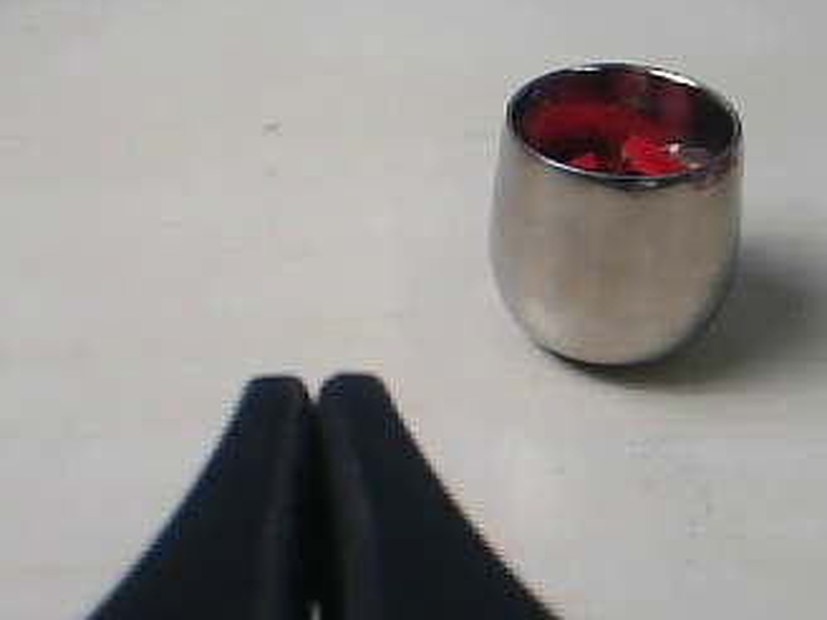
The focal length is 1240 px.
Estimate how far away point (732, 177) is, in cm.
37.4
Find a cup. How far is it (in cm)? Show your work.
Location: (613, 265)
Edge pixels: (492, 214), (740, 214)
Size in the image = 740 − 492 = 248 px
True size ≈ 7.5 cm
Distance from the camera = focal length × true size / size in the image = 1240 × 7.5 / 248 = 37.5 cm
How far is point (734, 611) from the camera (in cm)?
33.0
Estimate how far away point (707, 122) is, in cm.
41.9
